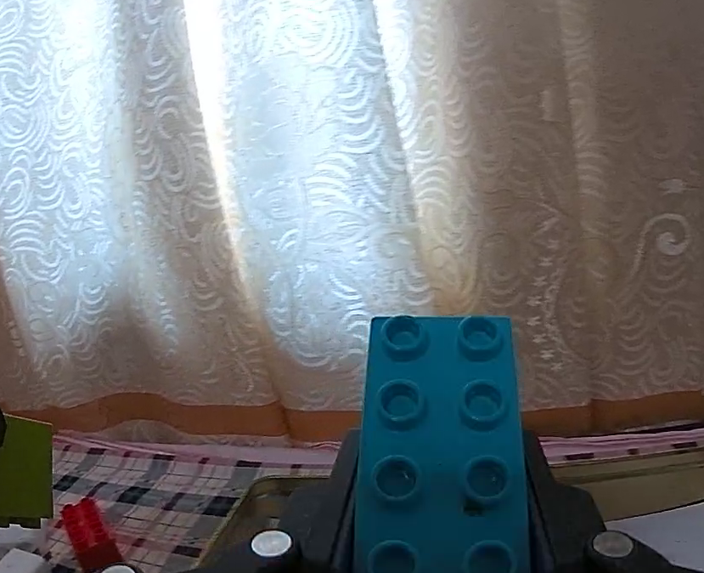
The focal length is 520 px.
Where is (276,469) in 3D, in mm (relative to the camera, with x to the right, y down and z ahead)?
(-62, 141, 387)

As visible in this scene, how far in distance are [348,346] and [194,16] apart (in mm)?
280

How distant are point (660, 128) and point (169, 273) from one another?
14.78 inches

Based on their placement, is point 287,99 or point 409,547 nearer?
point 409,547

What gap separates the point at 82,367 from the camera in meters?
0.477

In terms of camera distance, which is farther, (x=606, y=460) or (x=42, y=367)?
(x=42, y=367)

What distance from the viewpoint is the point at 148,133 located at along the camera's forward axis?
367mm

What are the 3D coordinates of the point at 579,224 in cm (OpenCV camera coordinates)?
(15.2, -4.3, 32.5)

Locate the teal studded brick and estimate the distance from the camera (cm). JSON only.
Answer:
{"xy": [442, 473], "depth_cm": 8.9}

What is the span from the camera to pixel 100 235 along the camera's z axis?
461 millimetres

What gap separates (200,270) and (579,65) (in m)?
0.308

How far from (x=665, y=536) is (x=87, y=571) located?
35.7 centimetres

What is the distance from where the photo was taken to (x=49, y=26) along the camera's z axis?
0.390 metres

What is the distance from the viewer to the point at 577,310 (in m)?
0.343

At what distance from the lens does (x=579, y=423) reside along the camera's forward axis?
0.367 m

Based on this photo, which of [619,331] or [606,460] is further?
[619,331]

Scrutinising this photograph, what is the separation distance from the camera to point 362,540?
0.274 feet

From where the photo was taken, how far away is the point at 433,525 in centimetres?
8.3
